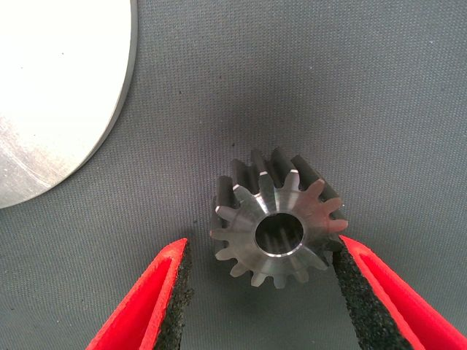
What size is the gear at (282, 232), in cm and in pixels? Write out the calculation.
Actual size ≈ 4.4 cm
Opposite edges: (227, 176), (318, 268)
Size in pixels = sqrt((318 - 227)^2 + (268 - 176)^2) = 129 px
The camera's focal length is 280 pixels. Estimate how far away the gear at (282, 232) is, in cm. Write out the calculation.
Distance = focal length * actual size / size in pixels = 280 * 4.4 / 129 = 9.6 cm
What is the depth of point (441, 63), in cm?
9.7
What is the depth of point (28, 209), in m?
0.105
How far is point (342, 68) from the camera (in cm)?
9.5
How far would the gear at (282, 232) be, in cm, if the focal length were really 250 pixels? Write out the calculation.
Distance = focal length * actual size / size in pixels = 250 * 4.4 / 129 = 8.5 cm
